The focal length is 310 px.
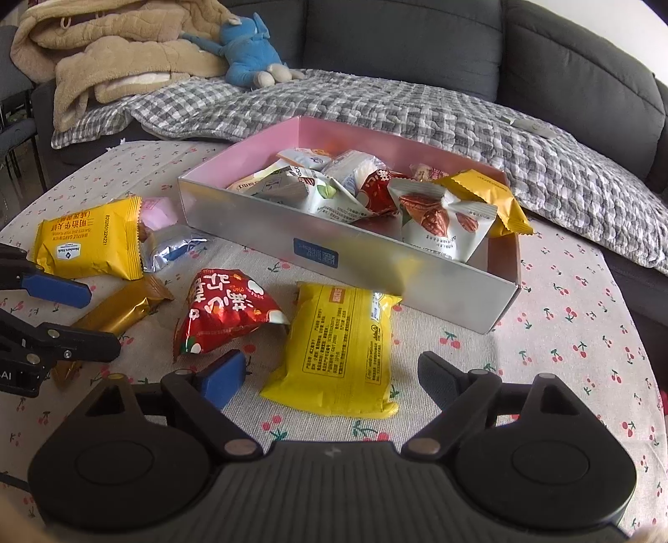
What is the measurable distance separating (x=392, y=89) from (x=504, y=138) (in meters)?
0.35

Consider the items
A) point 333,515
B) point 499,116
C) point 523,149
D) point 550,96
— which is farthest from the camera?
point 550,96

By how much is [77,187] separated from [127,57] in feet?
1.47

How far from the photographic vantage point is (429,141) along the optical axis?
1.085 ft

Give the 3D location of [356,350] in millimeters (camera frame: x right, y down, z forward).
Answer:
(12, 31, 143)

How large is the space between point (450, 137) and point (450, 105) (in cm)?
16.0

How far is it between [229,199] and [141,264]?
8.6cm

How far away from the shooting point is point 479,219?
0.17m

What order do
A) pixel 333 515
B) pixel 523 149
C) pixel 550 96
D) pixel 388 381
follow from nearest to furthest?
pixel 333 515
pixel 388 381
pixel 523 149
pixel 550 96

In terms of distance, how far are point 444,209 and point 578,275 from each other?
0.647ft

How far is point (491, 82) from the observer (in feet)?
2.07

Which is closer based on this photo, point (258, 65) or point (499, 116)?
point (499, 116)

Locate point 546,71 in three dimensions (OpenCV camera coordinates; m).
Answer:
(0.575, -0.565, 0.525)

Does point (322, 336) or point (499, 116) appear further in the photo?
point (499, 116)

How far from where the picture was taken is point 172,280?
0.664ft

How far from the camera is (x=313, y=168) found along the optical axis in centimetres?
29.3

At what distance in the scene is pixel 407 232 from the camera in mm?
180

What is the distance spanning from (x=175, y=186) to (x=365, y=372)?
0.31 m

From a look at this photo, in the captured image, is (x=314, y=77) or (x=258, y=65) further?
(x=314, y=77)

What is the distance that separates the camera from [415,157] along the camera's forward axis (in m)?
0.32

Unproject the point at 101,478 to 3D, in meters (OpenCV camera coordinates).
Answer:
(-0.042, 0.036, 0.036)

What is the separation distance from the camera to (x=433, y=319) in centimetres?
19.1

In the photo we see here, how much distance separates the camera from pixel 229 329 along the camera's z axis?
148mm
